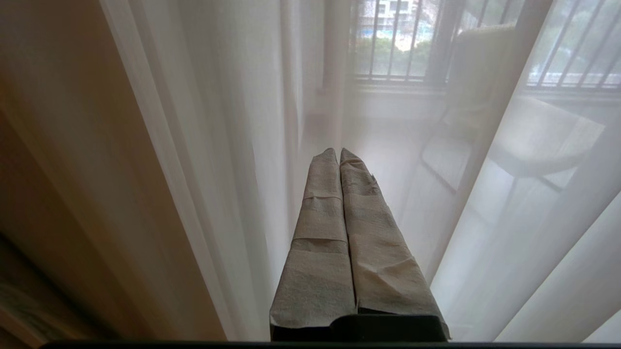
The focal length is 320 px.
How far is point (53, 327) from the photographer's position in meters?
0.634

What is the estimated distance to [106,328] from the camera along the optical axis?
739 mm

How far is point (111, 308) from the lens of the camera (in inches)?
26.93

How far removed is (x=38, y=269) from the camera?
598 mm

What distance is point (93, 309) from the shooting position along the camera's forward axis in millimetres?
695

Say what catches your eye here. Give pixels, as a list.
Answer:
- sheer curtain (233, 145)
- black-barred railing (393, 43)
- chair (529, 135)
